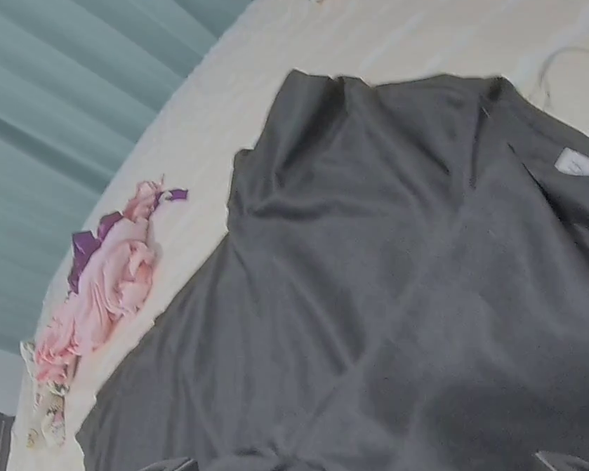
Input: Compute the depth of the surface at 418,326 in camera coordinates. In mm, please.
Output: Approximately 152 mm.
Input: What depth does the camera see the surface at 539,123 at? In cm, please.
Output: Approximately 16.1 cm.
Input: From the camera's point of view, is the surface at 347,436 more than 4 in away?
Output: Yep.
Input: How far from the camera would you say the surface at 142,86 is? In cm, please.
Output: Approximately 147.7 cm.
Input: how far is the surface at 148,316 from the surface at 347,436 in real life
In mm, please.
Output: Approximately 353 mm.
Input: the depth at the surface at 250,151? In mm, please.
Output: Approximately 365 mm.
